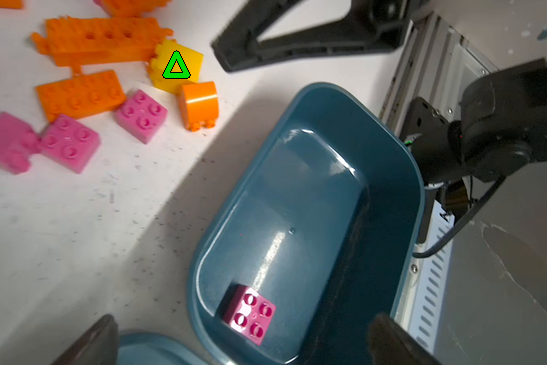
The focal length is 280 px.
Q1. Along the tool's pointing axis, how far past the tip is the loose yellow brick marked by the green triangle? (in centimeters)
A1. roughly 20.9 cm

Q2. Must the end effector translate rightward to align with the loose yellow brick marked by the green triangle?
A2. no

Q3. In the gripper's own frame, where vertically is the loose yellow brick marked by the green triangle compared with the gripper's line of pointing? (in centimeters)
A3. 5.3 cm up

